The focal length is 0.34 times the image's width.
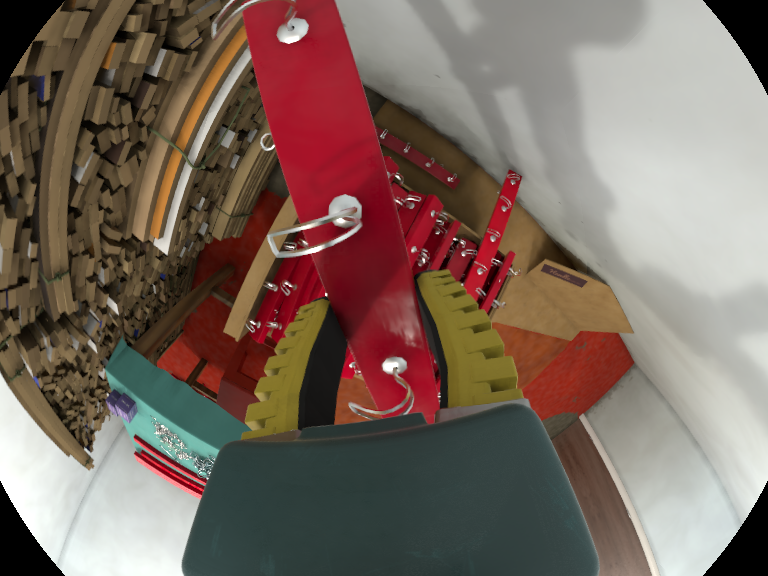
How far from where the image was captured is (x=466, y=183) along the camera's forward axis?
2.837 ft

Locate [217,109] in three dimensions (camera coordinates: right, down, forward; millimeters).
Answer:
(-291, -311, 309)

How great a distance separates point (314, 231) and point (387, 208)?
0.113 ft

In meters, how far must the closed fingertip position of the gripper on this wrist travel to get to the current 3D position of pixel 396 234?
0.046

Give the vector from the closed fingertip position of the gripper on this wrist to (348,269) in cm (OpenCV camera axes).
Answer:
(-1.4, -2.2, -1.9)

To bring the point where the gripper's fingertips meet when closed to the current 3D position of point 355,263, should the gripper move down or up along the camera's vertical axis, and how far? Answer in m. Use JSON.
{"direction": "up", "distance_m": 0.024}

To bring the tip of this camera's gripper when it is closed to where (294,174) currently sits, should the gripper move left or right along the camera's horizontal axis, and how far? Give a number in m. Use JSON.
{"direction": "left", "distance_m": 0.036}

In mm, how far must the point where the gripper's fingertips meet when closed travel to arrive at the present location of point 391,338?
16

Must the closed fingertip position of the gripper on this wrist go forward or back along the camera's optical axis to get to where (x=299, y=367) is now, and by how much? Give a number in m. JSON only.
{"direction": "back", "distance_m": 0.050}

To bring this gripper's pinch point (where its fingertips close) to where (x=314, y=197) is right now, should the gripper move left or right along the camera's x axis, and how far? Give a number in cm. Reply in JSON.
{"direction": "left", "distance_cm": 2.8}

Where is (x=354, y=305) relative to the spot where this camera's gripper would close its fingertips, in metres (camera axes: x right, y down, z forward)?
(-0.012, -0.004, -0.010)

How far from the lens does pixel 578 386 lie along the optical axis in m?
1.428

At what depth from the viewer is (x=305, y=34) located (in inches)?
2.75

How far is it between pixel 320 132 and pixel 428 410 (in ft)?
0.599

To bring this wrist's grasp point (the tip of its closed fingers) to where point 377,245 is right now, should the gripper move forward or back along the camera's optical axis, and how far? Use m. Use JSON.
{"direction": "back", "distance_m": 0.023}

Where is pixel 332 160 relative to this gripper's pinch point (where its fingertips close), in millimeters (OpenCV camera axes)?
(-19, -66, -41)

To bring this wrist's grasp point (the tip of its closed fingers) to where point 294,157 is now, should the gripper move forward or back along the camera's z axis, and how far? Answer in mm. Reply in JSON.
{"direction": "back", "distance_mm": 43}

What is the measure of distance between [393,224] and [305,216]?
40mm

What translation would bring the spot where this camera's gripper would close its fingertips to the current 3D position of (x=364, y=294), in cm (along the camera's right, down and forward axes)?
(-0.7, -1.0, -1.2)

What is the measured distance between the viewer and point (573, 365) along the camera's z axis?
4.325 ft
